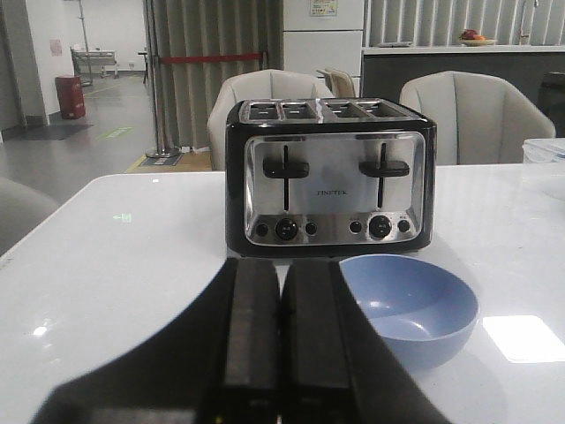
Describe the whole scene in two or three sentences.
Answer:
A black and silver toaster stands on a white table with a blue bowl in front of it, and a dark gripper reaches in from the bottom of the view. Pale chairs are pulled up behind the table. In the background there is a counter with a plate of fruit on it, and a floor area with a red bin to the left.
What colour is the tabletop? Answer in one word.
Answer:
White
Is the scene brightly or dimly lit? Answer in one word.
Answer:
Brightly
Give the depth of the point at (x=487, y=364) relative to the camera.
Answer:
I'd say 378 mm.
